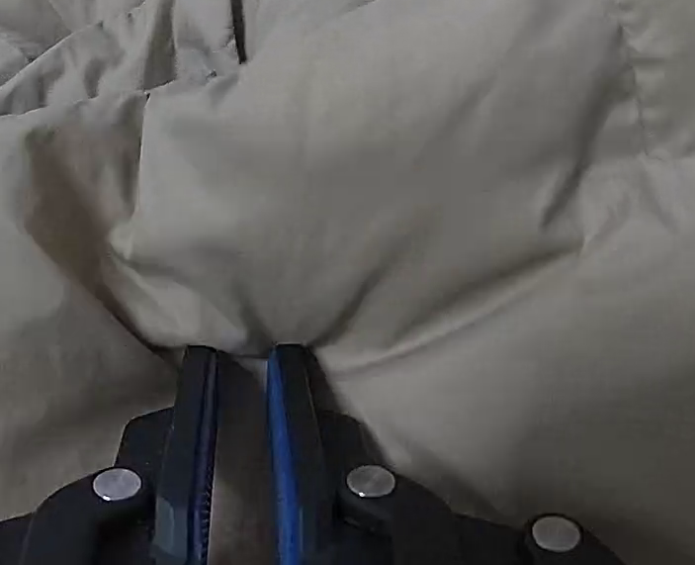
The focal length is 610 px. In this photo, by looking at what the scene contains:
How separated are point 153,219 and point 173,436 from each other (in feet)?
0.152

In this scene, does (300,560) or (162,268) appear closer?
(300,560)

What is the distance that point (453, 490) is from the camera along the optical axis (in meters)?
0.101

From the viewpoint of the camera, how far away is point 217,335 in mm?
118

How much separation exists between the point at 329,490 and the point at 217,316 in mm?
49

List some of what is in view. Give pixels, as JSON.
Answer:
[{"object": "large beige puffer jacket", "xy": [451, 131]}]

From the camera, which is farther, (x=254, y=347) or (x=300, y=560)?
(x=254, y=347)

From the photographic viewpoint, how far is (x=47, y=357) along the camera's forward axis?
10.9 cm

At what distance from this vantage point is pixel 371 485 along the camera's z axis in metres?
0.080

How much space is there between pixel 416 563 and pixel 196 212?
7.4 centimetres

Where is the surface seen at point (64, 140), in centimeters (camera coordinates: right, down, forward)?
(-6.0, -3.0, 11.5)

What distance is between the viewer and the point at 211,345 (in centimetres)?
11.8

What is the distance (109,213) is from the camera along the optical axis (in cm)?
11.8

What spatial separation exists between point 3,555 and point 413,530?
0.052 meters

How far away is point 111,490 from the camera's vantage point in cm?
7.4

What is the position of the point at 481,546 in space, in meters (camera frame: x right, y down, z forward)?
(0.019, 0.035, 0.074)

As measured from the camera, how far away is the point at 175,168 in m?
0.111
